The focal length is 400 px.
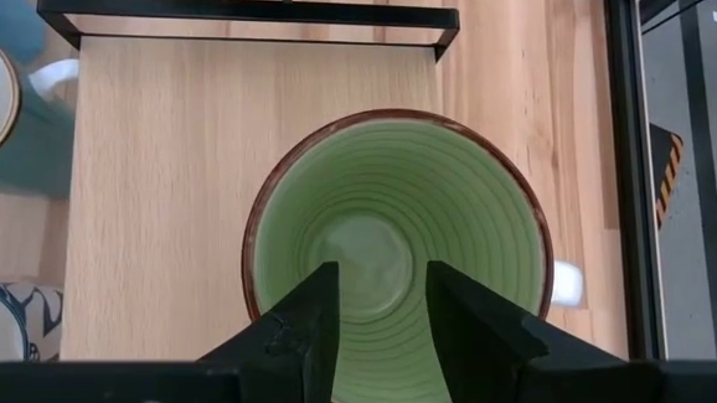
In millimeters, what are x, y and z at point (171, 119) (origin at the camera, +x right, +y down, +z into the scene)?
(-99, -43, 211)

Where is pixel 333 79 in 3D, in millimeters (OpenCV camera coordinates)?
(-14, -68, 228)

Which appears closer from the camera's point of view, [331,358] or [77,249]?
[331,358]

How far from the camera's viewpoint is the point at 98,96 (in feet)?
0.683

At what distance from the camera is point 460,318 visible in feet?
0.267

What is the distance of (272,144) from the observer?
217 millimetres

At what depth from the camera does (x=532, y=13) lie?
0.424 m

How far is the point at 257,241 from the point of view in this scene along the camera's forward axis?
0.350ft

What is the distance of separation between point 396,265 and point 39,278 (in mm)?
327

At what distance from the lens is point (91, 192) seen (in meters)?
0.200

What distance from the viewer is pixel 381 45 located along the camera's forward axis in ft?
0.773

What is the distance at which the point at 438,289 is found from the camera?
9.4 cm

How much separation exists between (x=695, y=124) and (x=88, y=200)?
1859 millimetres

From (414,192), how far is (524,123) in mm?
310

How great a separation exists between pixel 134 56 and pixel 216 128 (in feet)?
0.194

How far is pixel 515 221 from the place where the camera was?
0.120m

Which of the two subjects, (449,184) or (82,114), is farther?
(82,114)

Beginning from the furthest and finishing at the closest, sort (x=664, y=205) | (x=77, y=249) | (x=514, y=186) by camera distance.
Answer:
(x=664, y=205) → (x=77, y=249) → (x=514, y=186)

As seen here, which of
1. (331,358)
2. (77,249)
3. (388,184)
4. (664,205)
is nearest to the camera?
(331,358)

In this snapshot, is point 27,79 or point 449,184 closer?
point 449,184

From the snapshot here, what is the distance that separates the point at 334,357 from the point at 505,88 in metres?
0.381

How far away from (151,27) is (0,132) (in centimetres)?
11.1

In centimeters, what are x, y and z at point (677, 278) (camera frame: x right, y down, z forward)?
(106.1, 25.6, 134.6)
